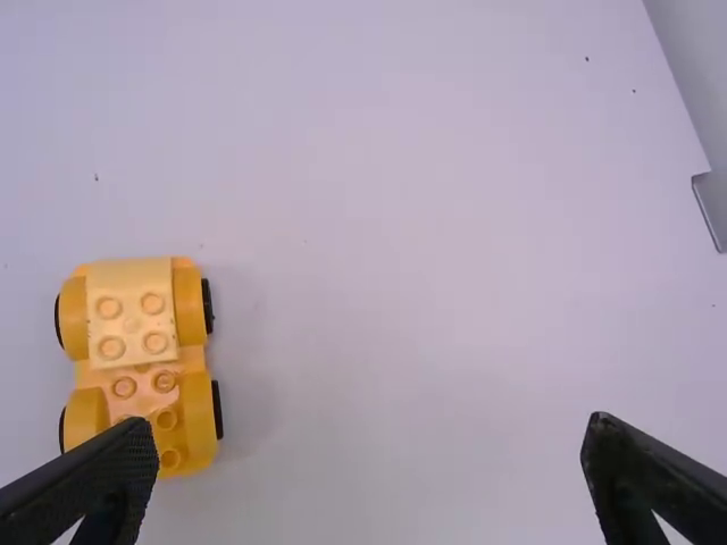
the spot at pixel (443, 55) depth estimate (centimetres) ... 30.1
camera-to-spot at pixel (347, 82) distance (centimetres) ... 27.3
the spot at pixel (175, 77) ↔ the spot at pixel (354, 165) distance (centimetres) ... 10.9
